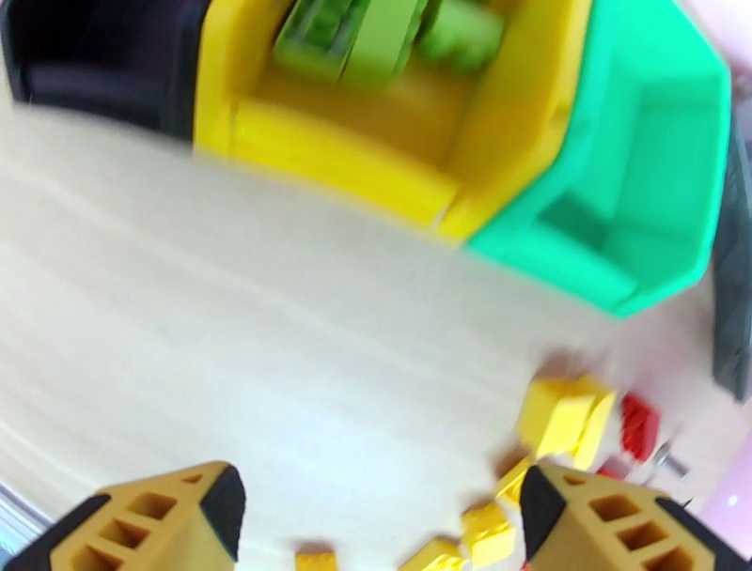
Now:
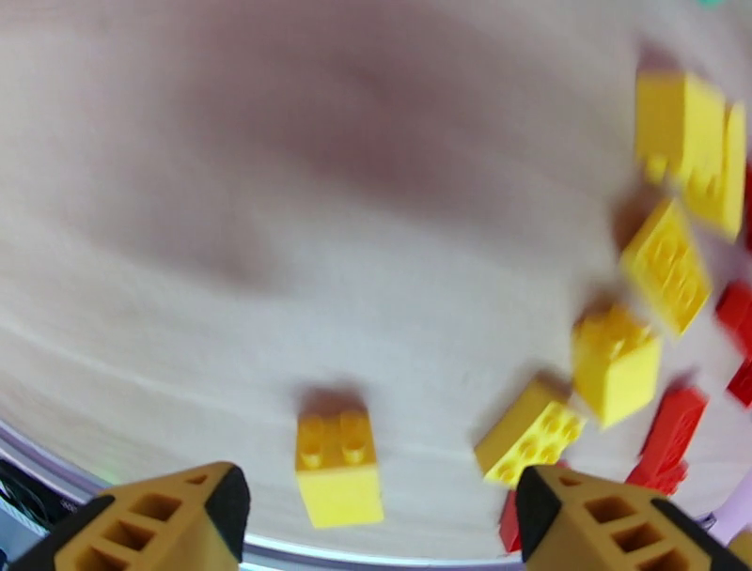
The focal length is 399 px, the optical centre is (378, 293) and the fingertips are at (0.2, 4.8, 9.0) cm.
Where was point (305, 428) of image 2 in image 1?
[299, 559]
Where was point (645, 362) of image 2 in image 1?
[501, 540]
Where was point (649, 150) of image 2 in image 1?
[523, 431]
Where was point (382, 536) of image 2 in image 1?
out of view
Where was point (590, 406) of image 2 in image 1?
[469, 554]
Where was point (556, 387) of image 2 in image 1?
[449, 541]
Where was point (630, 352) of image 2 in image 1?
[491, 536]
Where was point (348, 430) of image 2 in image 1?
[324, 562]
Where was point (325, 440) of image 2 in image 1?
[311, 568]
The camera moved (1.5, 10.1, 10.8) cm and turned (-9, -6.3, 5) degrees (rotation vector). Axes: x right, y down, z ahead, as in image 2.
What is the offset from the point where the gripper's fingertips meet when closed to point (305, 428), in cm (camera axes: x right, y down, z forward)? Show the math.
Match in image 1: (299, 559)
Lens distortion: too large to triangulate
Estimated depth ≈ 15.3 cm
Right of the camera ≈ -3.0 cm
Down from the camera ≈ 5.5 cm
Offset = (right, down, depth) − fingertips = (-3.0, 5.5, 15.3) − (0.2, 4.8, 9.0) = (-3.2, 0.7, 6.3) cm
Between the fingers? no
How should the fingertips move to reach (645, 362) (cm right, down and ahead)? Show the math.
Match in image 1: (501, 540)
Lens distortion: too large to triangulate
Estimated depth ≈ 13.7 cm
Right of the camera ≈ 11.4 cm
Down from the camera ≈ 2.9 cm
Offset = (right, down, depth) − fingertips = (11.4, 2.9, 13.7) − (0.2, 4.8, 9.0) = (11.2, -1.9, 4.7) cm
Between the fingers? no
